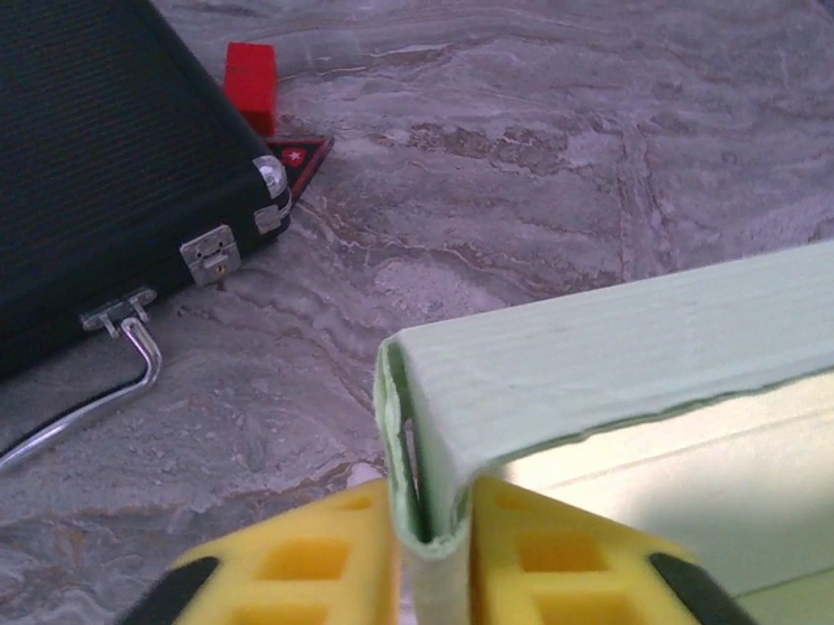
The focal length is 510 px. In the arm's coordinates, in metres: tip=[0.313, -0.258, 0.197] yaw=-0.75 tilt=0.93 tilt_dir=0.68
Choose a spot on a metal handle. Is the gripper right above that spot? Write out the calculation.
Metal handle: at (150, 358)
Going straight down, the gripper lands at: (430, 505)
Offset right in the image ≈ -0.112 m
Offset up in the image ≈ 0.084 m
Image right, in the arm's axes = (cos(yaw), sin(yaw)) = (cos(-0.75), sin(-0.75)) = (0.732, -0.682)
Image up, in the arm's axes = (-sin(yaw), cos(yaw)) = (0.682, 0.732)
Move = offset right * image right + offset up * image up = -0.112 * (0.732, -0.682) + 0.084 * (0.682, 0.732) = (-0.025, 0.138) m
New position = tip + move = (0.313, -0.258) + (-0.025, 0.138) = (0.288, -0.120) m
Length of the move = sqrt((-0.025)^2 + 0.138^2) = 0.140 m
Lined up (within 0.02 m)? 0.140 >= 0.02, so no
